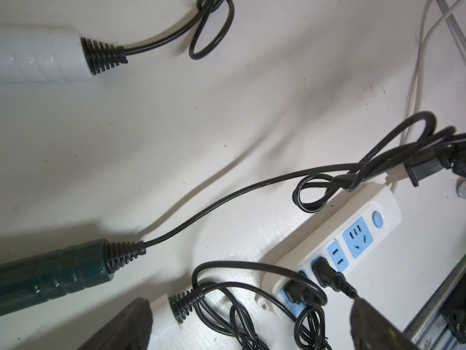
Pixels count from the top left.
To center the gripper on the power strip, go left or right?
right
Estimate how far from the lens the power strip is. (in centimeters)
23.5
